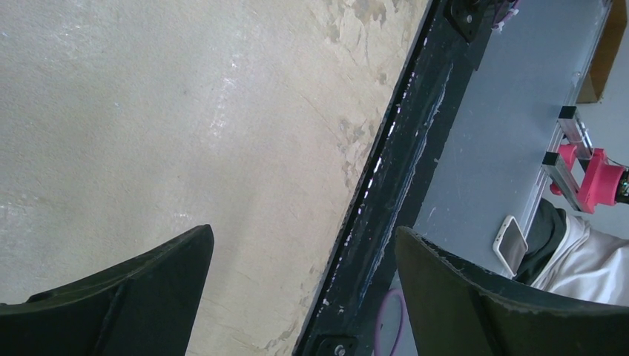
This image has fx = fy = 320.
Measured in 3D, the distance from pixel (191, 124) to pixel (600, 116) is 272.5 centimeters.
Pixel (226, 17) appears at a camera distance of 23.6 centimeters.
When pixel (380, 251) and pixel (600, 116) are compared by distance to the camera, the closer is pixel (380, 251).
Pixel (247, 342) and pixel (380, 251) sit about 18.6 centimeters from each other.
